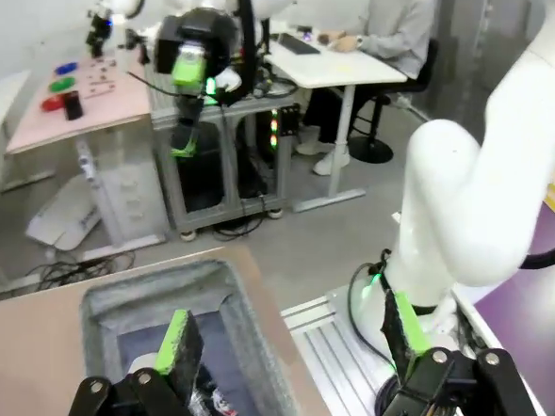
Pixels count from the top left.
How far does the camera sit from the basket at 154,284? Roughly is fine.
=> The camera sees the basket at 154,284 at a depth of 44 cm.
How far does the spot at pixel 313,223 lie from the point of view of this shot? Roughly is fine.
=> In this image, the depth of the spot at pixel 313,223 is roughly 185 cm.
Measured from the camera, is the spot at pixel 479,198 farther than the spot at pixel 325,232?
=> no
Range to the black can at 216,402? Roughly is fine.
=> The distance between the lens and the black can at 216,402 is 34 cm.
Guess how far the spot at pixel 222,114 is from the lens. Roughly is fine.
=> The picture puts the spot at pixel 222,114 at a depth of 134 cm.
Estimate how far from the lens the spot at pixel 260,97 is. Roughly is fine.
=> By my estimate, the spot at pixel 260,97 is 139 cm from the camera.
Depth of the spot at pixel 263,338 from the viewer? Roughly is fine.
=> In this image, the depth of the spot at pixel 263,338 is roughly 38 cm.
